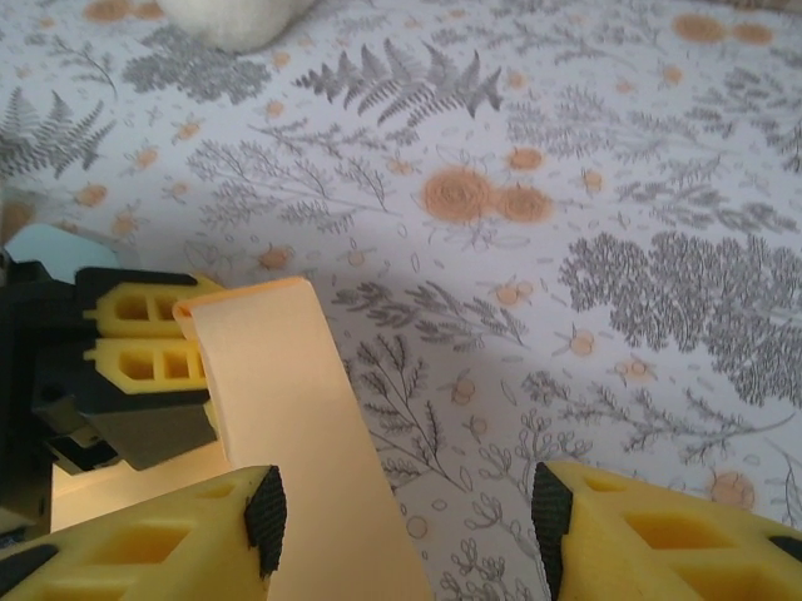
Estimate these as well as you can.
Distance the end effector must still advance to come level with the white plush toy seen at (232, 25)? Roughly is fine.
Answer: About 13 in along the axis.
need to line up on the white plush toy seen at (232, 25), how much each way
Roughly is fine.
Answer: Move 5 in to the left and 4 in up.
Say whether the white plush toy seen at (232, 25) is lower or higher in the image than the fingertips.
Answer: In the image, the white plush toy seen at (232, 25) appears higher than the fingertips.
